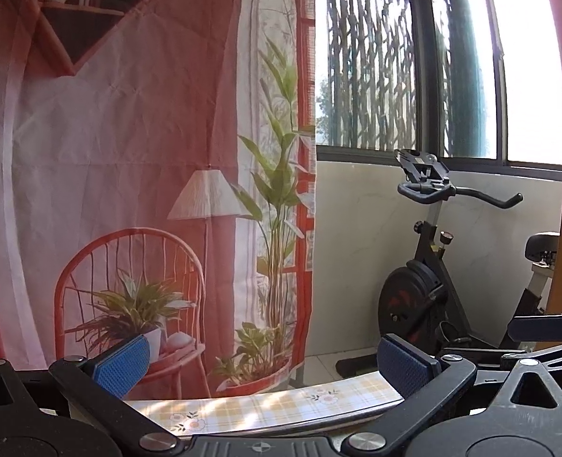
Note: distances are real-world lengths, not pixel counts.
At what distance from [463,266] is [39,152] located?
163.2 centimetres

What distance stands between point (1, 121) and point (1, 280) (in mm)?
300

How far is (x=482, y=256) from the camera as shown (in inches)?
55.06

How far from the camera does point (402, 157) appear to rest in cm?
144.4

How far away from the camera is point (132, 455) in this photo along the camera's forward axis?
0.054 metres

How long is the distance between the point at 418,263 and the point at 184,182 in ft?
3.477

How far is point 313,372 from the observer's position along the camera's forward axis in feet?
5.328

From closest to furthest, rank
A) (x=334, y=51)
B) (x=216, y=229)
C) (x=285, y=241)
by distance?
(x=216, y=229) → (x=285, y=241) → (x=334, y=51)

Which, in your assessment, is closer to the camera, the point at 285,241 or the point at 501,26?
the point at 285,241

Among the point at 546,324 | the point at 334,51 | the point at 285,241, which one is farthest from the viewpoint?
the point at 334,51

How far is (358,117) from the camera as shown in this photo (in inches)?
71.02

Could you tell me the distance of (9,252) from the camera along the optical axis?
0.524m

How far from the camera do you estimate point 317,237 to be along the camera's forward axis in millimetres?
1677

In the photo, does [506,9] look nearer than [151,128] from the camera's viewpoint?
No

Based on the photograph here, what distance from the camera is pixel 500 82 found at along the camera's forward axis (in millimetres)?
1349

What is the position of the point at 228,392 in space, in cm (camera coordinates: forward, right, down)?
(103.7, -16.3, 51.8)

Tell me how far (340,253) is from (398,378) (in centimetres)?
162.6

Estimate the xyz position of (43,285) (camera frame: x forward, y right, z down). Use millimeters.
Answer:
(588, -471, 106)

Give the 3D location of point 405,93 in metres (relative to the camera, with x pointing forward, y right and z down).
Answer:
(1.843, 0.711, -0.776)

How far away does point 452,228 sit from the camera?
1559 mm

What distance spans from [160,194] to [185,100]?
23.7 centimetres

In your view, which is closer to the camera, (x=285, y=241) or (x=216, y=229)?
(x=216, y=229)

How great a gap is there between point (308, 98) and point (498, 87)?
98.6cm
